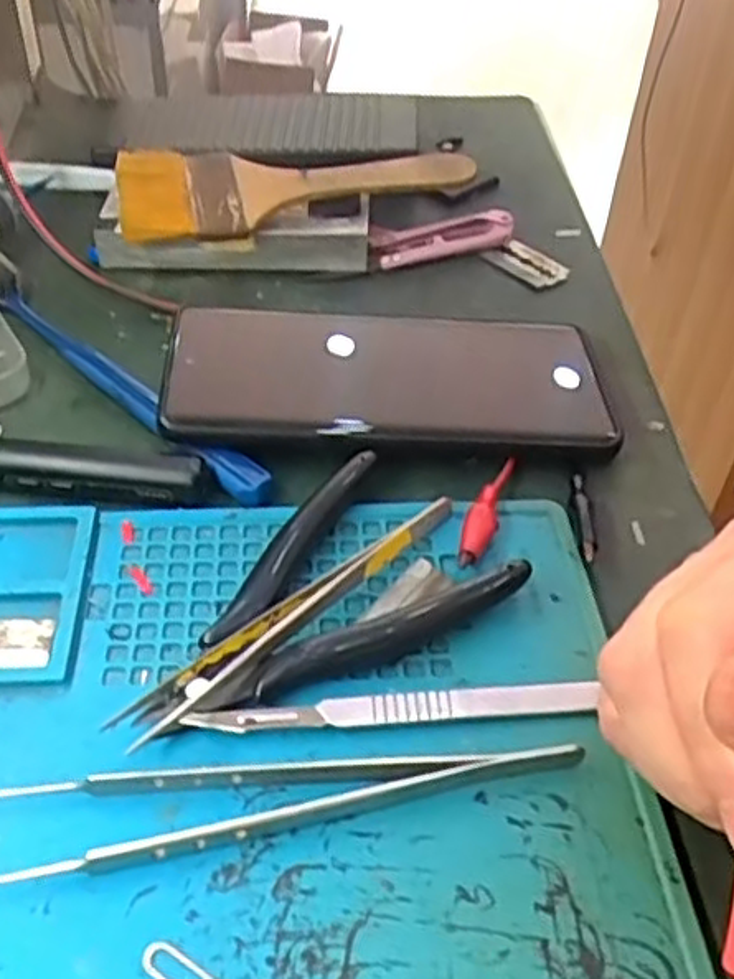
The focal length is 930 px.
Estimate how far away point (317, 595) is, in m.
0.276
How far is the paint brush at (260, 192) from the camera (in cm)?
42.2
